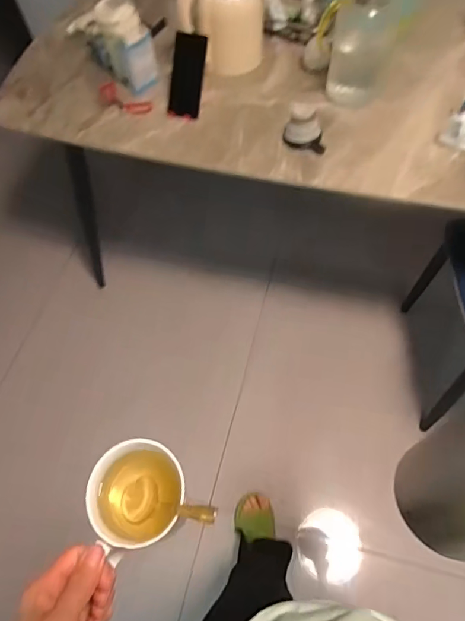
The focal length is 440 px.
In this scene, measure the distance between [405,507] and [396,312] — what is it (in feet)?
3.250

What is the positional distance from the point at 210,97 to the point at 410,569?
1297 mm

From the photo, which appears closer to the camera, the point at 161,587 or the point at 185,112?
the point at 185,112

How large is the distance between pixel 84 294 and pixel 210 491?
822 millimetres

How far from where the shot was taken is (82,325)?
159.4 cm

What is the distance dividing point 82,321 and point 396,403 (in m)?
1.108

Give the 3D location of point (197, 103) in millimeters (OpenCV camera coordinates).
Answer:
(-75, -447, 941)

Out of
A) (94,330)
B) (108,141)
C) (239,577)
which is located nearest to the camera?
(108,141)

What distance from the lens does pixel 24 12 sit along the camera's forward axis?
1.671 m

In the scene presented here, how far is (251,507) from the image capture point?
3.748 feet

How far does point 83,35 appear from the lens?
1.122 metres

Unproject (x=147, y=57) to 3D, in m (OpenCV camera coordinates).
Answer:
(-0.187, -0.560, 0.966)

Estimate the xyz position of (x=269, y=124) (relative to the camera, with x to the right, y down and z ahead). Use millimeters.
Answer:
(79, -395, 931)

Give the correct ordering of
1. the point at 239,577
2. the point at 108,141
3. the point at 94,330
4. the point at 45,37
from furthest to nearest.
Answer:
the point at 94,330, the point at 45,37, the point at 239,577, the point at 108,141

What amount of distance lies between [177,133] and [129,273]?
709 millimetres

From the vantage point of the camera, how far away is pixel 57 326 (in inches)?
63.38

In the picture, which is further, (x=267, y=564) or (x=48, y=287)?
(x=48, y=287)

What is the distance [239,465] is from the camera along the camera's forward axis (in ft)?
4.156

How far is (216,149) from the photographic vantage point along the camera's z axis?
0.917m

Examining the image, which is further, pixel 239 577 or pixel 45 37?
pixel 45 37

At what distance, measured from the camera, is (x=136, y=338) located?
1.570 meters

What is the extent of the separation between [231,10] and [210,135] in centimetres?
26.2

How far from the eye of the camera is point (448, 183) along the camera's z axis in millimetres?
813
